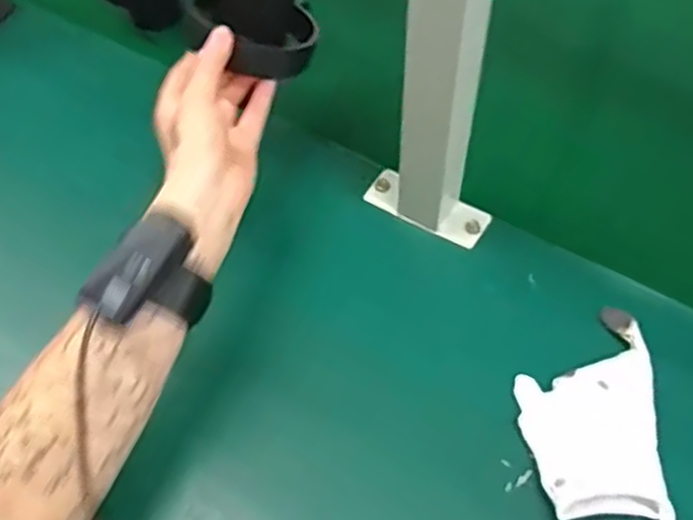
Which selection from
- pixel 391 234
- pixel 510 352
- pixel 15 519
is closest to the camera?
pixel 15 519

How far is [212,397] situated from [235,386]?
18 mm

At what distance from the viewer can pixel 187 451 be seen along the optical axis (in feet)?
1.642

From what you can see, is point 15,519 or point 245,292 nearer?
point 15,519

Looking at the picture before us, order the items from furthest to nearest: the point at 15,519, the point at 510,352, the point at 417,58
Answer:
the point at 510,352, the point at 417,58, the point at 15,519

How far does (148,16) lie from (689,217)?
1045mm

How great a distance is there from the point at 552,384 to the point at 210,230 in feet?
0.827

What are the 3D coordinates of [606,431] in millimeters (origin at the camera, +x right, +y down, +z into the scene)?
(165, 108, 466)

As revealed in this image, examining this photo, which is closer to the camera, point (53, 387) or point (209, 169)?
point (53, 387)

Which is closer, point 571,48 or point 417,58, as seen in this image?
point 417,58

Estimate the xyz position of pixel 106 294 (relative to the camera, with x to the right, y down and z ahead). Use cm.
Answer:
(-13.3, 1.9, 40.9)

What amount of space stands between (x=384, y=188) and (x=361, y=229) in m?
0.048

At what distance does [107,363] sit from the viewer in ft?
1.391

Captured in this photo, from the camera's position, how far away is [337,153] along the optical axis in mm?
633

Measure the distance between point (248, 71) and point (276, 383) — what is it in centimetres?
22.5

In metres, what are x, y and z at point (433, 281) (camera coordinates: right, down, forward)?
(0.066, 0.016, 0.563)

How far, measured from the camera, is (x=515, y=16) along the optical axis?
997 millimetres

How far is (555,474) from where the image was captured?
1.503 ft

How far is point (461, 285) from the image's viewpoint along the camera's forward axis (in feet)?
1.837

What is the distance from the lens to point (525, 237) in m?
0.589

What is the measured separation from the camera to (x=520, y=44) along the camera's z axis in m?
1.042

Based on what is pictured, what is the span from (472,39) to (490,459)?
270 millimetres

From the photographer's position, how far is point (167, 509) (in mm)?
480
